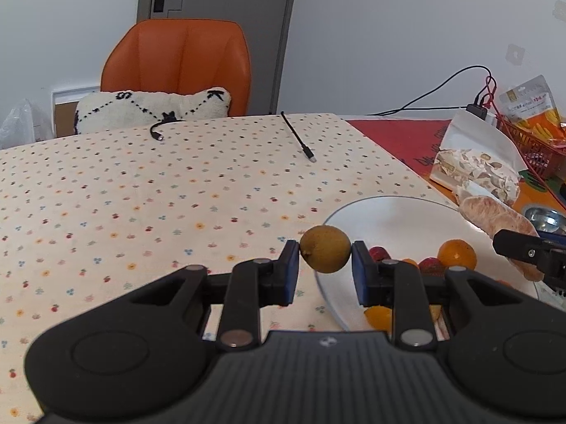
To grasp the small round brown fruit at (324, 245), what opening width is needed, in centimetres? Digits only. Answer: 2.6
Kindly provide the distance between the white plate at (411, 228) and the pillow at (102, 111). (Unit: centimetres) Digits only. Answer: 81.3
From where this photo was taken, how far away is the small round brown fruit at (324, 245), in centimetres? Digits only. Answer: 15.2
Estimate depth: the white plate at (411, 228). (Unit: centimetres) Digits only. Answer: 30.9
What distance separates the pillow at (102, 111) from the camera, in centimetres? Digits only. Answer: 65.6
